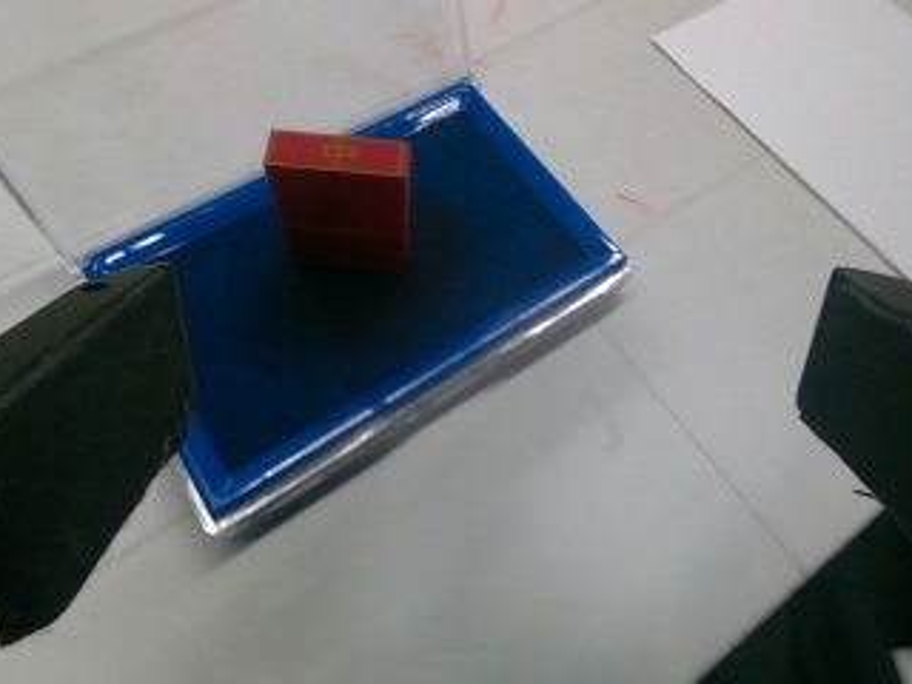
Query: I'm curious how wide the red block seen at (x=337, y=175) is.
[A] 0.031 m
[B] 0.061 m
[C] 0.120 m
[D] 0.238 m
Result: A
Query: between the blue tray seen at (x=334, y=351) and the case seen at (x=118, y=98) which is further from camera
[A] the blue tray
[B] the case
Result: B
Query: From where this photo was taken, how far away is the red block seen at (x=337, y=175)?
[A] 0.138 m
[B] 0.200 m
Result: A
